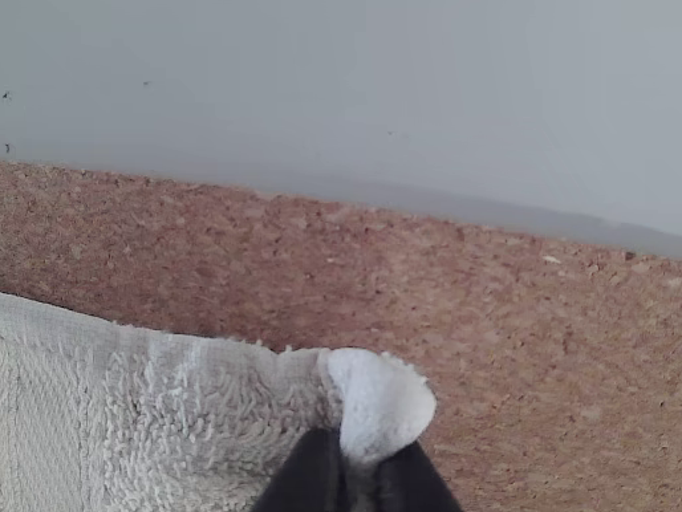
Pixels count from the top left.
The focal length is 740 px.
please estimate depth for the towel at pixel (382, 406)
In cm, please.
9.9 cm.
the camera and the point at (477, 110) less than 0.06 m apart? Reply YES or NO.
NO.
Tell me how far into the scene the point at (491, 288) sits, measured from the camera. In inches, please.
4.0 in.
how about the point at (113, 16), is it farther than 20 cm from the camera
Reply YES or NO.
NO.
